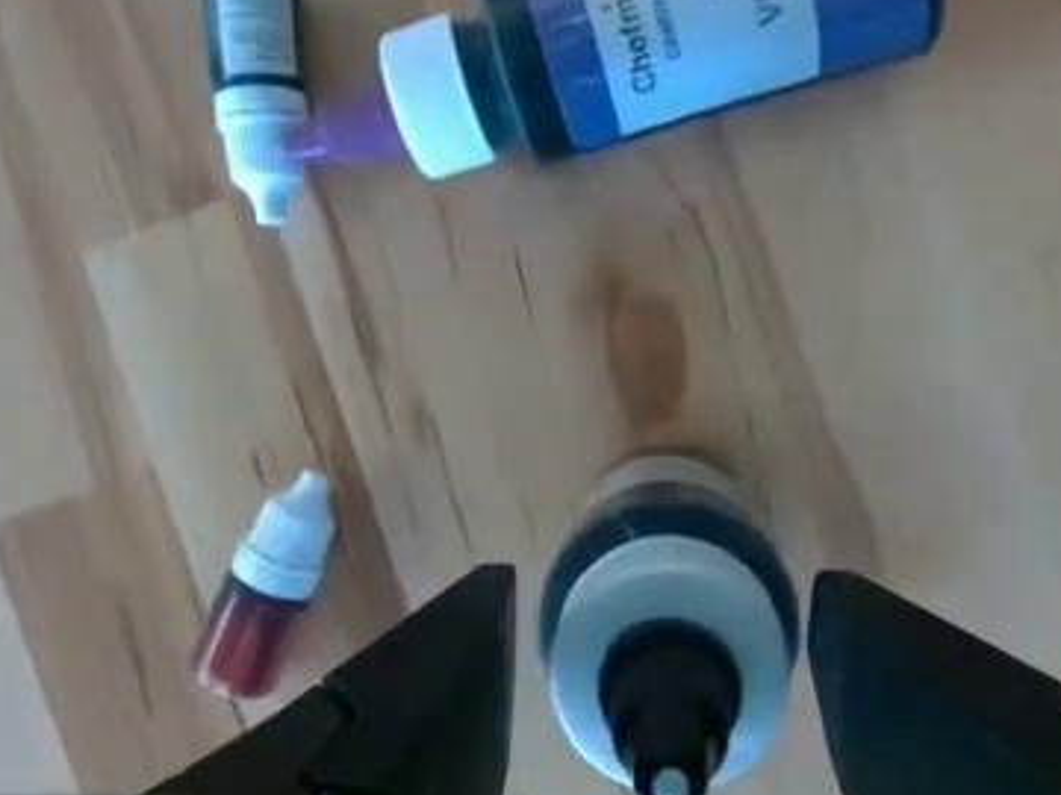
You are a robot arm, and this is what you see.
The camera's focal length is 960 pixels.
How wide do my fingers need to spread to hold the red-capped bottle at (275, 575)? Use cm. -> Approximately 1.6 cm.
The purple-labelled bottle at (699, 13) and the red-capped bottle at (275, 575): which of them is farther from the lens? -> The red-capped bottle.
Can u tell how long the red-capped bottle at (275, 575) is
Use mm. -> Approximately 48 mm.
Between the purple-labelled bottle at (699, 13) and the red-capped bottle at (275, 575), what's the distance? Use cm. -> Approximately 13.0 cm.
